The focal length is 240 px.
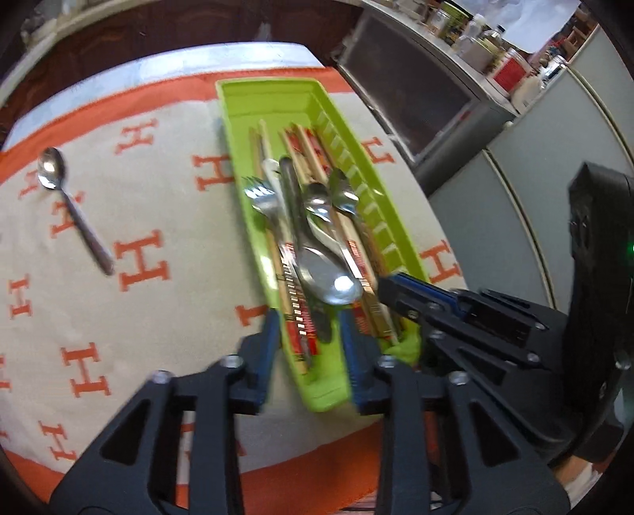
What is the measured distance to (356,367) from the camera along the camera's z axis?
77 millimetres

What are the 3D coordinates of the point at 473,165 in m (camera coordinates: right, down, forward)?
(0.391, -0.200, 0.468)

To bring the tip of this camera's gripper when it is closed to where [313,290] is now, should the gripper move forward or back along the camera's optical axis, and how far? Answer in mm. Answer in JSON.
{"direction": "forward", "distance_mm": 38}

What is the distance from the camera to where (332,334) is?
6.87 inches

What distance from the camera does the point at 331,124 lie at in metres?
0.23

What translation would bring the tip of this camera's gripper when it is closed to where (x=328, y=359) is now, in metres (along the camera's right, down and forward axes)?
(0.013, 0.048, 0.038)

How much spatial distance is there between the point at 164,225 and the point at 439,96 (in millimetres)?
656

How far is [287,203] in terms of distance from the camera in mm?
188

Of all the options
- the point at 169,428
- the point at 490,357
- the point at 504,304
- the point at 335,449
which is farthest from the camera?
the point at 335,449

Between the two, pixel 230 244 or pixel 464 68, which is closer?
pixel 230 244

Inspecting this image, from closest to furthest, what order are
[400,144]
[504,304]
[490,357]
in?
[490,357]
[504,304]
[400,144]

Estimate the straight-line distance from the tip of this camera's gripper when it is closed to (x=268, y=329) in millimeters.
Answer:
37

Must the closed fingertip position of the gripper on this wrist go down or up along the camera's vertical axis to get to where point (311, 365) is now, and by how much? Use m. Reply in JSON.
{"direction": "down", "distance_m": 0.050}

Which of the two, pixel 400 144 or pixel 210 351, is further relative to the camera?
pixel 400 144

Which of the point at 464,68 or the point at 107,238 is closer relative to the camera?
the point at 107,238

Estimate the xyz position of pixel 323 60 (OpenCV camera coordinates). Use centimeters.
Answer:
(5.2, -76.0, 77.2)

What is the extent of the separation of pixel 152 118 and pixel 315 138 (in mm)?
192

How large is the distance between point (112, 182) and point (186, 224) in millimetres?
100

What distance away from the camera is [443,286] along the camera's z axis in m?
0.22

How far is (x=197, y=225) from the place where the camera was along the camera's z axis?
0.593 feet

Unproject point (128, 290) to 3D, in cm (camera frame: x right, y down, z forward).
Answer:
(-14.0, 3.2, 14.6)

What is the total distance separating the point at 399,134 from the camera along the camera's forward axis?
638 mm

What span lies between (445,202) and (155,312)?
2.164ft

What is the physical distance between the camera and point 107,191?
0.17m

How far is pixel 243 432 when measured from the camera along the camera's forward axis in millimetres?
133

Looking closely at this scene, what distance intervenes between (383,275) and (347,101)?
245mm

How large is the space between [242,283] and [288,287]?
3.4 centimetres
